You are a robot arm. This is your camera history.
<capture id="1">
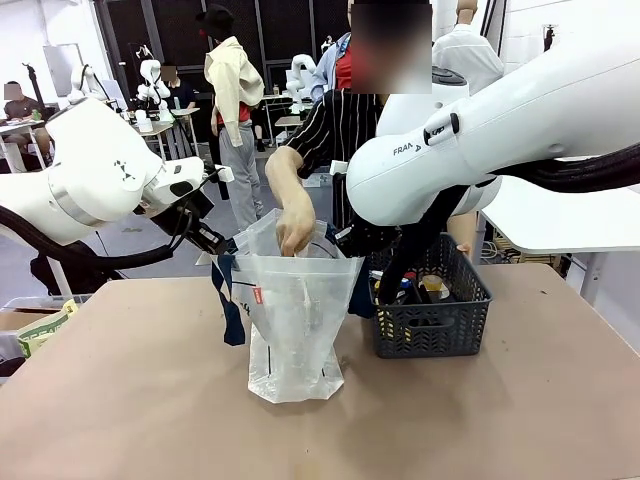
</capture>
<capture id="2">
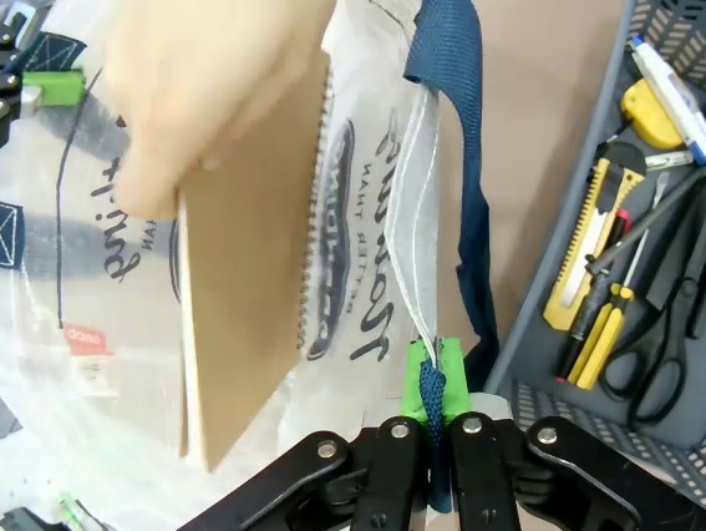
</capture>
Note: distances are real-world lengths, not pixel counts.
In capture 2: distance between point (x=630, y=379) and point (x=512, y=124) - 0.215 m
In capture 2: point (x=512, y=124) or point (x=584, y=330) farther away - Point (x=512, y=124)
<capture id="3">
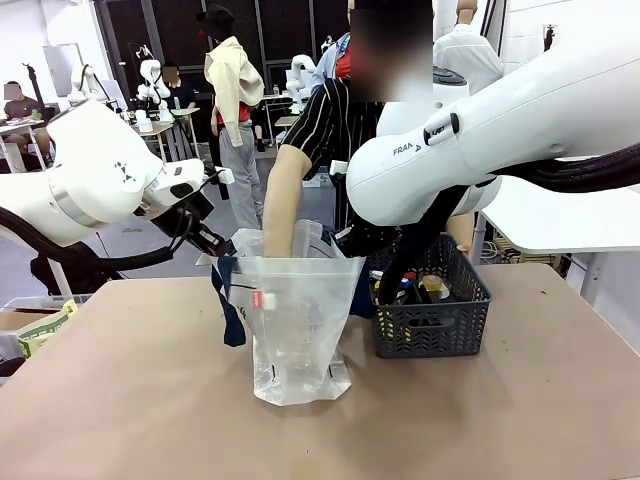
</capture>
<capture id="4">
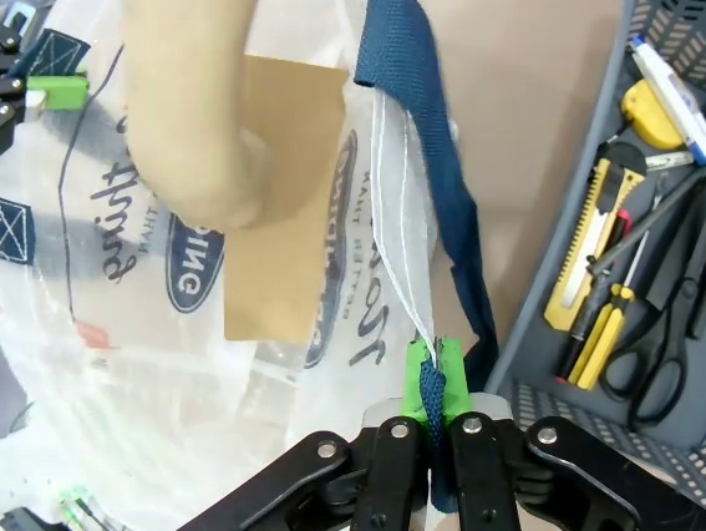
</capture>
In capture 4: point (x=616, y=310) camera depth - 0.269 m
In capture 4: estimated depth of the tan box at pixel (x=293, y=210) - 0.245 m
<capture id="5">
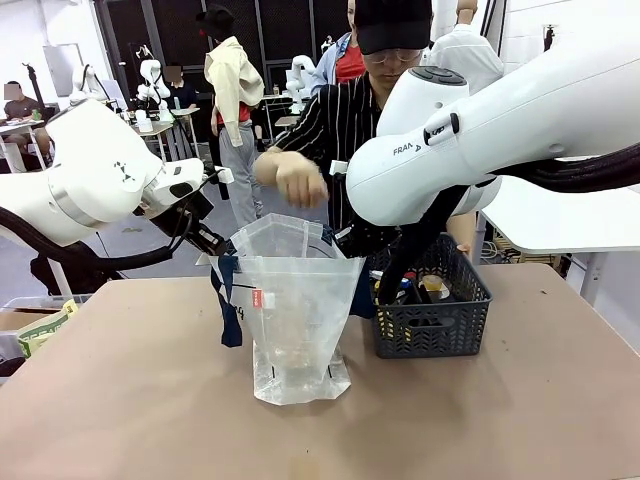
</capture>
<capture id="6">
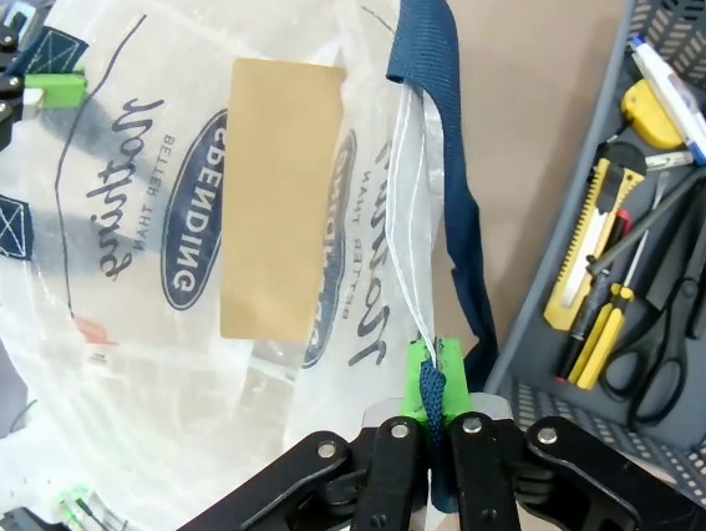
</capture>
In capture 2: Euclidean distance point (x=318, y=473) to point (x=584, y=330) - 0.251 m
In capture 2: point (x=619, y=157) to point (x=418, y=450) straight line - 0.260 m
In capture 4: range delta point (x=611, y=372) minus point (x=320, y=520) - 0.188 m
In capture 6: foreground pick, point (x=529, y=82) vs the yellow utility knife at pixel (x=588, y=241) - The yellow utility knife at pixel (x=588, y=241)
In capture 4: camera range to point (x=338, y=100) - 0.239 m
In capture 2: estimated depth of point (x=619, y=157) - 0.264 m
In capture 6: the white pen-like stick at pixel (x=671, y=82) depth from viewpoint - 0.245 m
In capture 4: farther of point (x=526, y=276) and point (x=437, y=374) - Point (x=526, y=276)
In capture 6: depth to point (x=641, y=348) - 0.275 m
